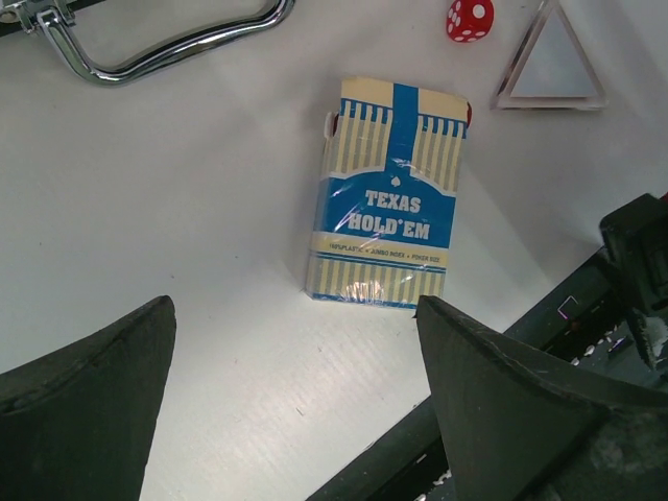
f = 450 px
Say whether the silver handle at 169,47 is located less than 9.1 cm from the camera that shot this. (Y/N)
N
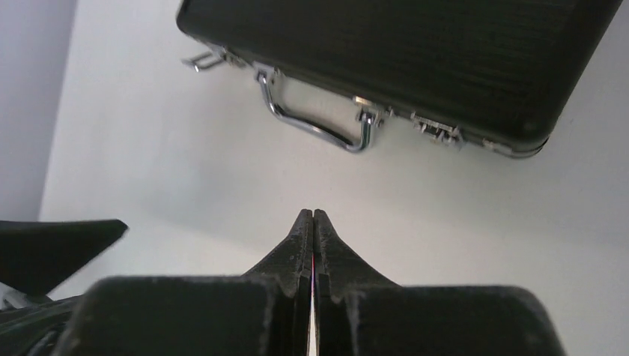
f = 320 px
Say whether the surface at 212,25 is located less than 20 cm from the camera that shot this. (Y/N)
N
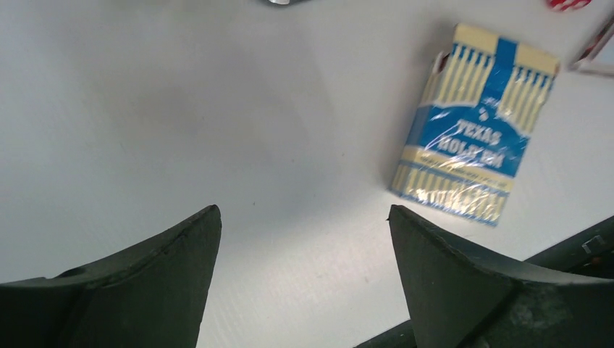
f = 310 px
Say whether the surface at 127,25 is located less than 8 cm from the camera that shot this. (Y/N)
N
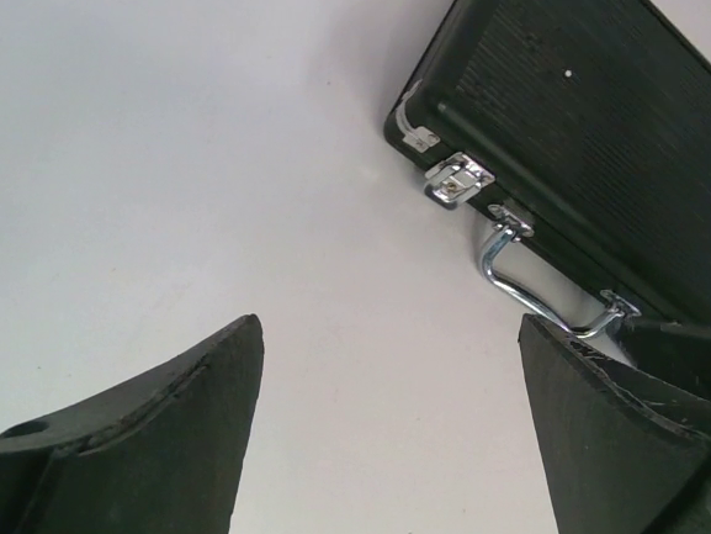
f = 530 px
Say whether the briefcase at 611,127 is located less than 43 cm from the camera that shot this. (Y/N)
Y
